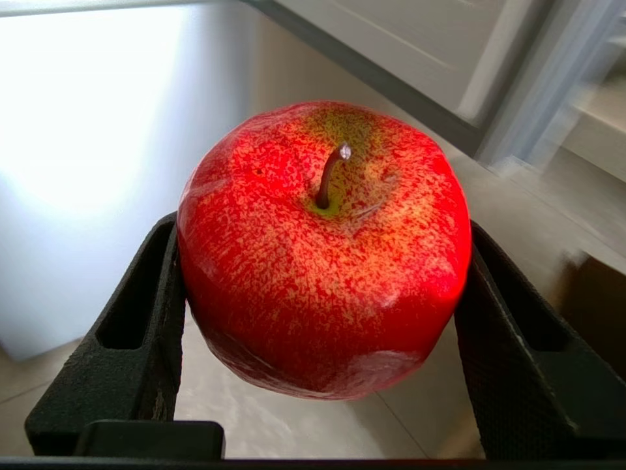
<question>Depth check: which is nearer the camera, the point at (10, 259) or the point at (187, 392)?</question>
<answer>the point at (10, 259)</answer>
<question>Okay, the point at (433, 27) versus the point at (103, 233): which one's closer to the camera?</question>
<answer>the point at (433, 27)</answer>
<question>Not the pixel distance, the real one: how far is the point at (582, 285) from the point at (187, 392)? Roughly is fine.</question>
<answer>around 37 inches</answer>
